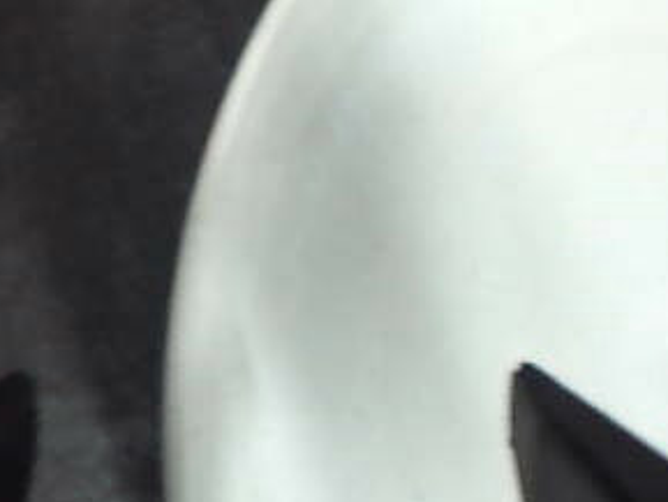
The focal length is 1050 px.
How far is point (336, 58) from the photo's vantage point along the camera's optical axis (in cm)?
16.5

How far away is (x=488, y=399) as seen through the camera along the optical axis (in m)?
0.181

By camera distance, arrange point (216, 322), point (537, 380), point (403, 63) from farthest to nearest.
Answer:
point (403, 63), point (216, 322), point (537, 380)

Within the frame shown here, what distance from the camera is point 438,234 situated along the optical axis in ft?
0.588

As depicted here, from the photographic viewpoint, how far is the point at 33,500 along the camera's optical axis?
15.8 centimetres

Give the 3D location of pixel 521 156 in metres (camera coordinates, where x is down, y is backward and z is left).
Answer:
(-0.017, -0.187, -0.033)

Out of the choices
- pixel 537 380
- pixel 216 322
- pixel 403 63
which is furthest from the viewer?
pixel 403 63

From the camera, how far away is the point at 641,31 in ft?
0.654

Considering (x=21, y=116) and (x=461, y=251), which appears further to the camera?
(x=461, y=251)

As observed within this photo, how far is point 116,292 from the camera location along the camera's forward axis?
0.163 m

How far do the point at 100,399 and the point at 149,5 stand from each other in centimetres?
6.3

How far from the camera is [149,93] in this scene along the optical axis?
167mm

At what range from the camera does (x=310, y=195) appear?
166mm

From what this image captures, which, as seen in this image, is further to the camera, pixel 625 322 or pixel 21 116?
pixel 625 322

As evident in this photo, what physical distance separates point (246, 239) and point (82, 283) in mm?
27

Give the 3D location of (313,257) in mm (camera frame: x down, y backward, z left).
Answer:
(1, -167, 3)

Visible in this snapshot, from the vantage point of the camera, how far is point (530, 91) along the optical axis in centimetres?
18.8

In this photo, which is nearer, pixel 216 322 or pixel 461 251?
pixel 216 322

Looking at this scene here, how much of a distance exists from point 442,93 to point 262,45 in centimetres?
4.2

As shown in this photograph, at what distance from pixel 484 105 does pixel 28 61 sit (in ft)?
0.255

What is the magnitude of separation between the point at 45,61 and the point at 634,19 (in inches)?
4.31

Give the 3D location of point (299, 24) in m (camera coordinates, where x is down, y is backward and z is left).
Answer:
(-0.034, -0.155, 0.005)
